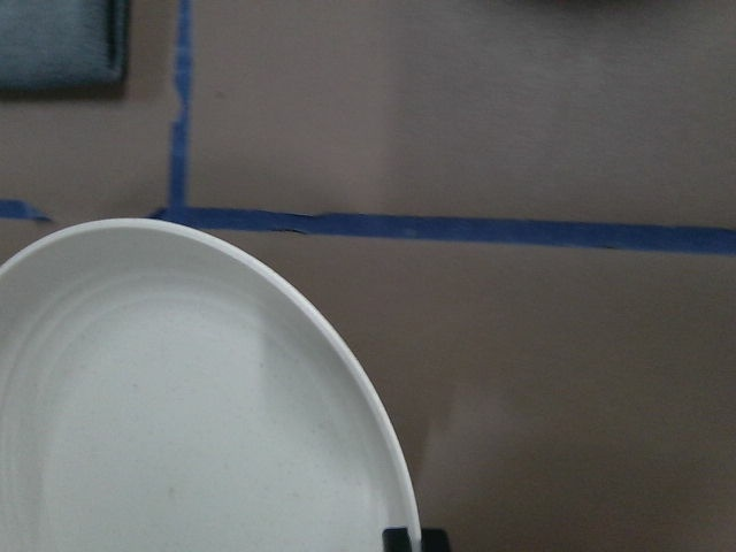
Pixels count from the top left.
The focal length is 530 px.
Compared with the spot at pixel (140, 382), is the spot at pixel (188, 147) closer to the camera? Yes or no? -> No
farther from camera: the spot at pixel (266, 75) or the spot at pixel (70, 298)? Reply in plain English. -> Of the two, the spot at pixel (266, 75) and the spot at pixel (70, 298), the farther is the spot at pixel (266, 75).
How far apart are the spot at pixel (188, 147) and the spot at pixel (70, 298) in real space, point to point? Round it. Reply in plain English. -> The Euclidean distance from the spot at pixel (188, 147) to the spot at pixel (70, 298) measures 4 inches.
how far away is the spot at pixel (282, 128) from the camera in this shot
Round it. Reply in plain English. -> The spot at pixel (282, 128) sits 9 inches from the camera.
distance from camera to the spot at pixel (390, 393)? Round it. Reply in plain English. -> The spot at pixel (390, 393) appears at a camera distance of 9 inches.
